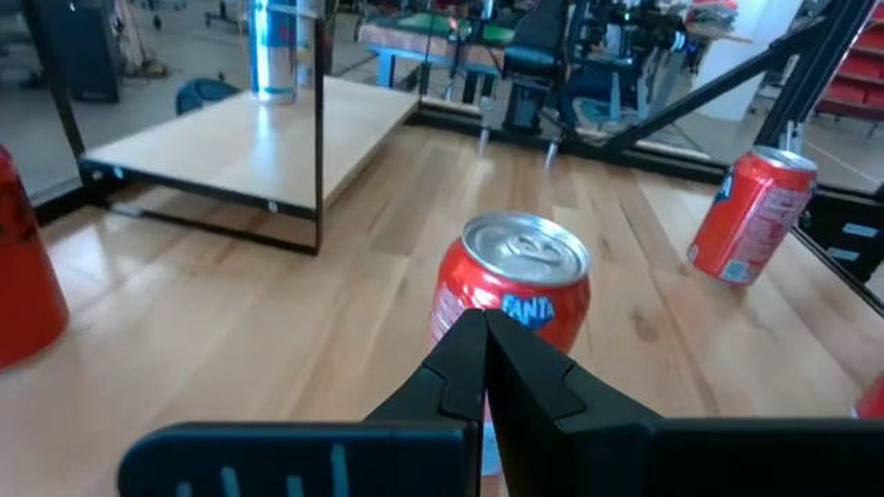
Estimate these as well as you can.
1. Before grasping the can at (765, 192), does the gripper need to go left? Return a boolean.
False
2. What advance is still needed to bring the fingertips level with the can at (765, 192)? I need it in cm. Number only.
27.8
